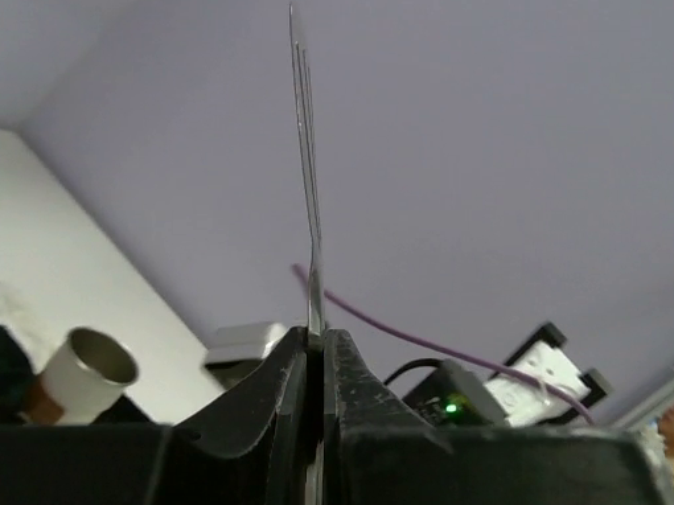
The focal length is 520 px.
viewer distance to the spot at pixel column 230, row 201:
0.861 metres
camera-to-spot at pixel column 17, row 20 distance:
0.716 metres
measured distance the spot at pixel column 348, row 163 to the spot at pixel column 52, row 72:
0.500 metres
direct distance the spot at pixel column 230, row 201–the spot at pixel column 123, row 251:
0.206 metres
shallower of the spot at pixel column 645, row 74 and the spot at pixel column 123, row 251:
the spot at pixel column 645, row 74
